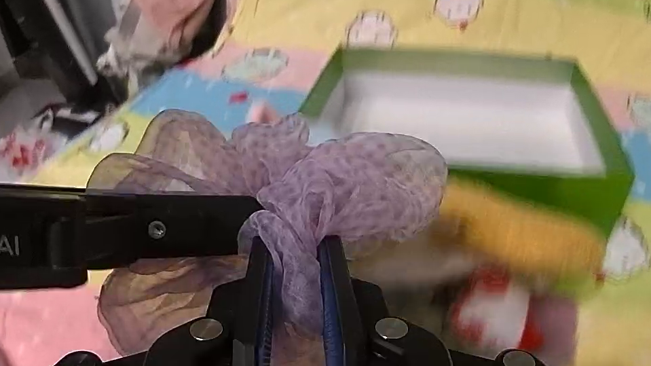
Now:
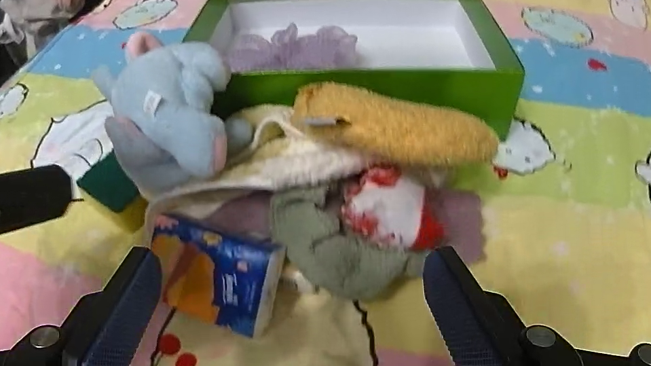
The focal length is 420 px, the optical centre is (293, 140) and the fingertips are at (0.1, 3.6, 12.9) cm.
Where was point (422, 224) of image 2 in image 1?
[524, 331]
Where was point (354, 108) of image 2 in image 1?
[477, 213]
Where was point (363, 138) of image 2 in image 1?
[483, 243]
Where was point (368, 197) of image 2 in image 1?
[477, 303]
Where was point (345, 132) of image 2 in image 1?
[466, 236]
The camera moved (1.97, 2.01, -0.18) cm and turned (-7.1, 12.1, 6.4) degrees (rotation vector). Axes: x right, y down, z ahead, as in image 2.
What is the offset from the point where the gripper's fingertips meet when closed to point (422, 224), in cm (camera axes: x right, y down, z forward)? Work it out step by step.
Same point in image 1: (524, 331)
Lens distortion: too large to triangulate
Depth by eye ≈ 20.5 cm
Right of the camera ≈ 6.6 cm
Down from the camera ≈ 4.3 cm
Offset = (right, down, depth) - fingertips = (6.6, 4.3, 20.5) - (0.1, 3.6, 12.9) = (6.5, 0.7, 7.6) cm
If I closed now, would that point be between the fingertips? no
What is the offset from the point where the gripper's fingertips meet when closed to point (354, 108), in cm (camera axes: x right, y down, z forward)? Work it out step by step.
Same point in image 1: (477, 213)
Lens distortion: too large to triangulate
Depth by eye ≈ 19.5 cm
Right of the camera = (x - centre x) · depth / focal length = (354 - 293) · 19.5 / 420 = 2.8 cm
Down from the camera = (y - centre y) · depth / focal length = (108 - 140) · 19.5 / 420 = -1.5 cm
Offset = (right, down, depth) - fingertips = (2.8, -1.5, 19.5) - (0.1, 3.6, 12.9) = (2.7, -5.1, 6.6) cm
If I closed now, would that point be between the fingertips? no
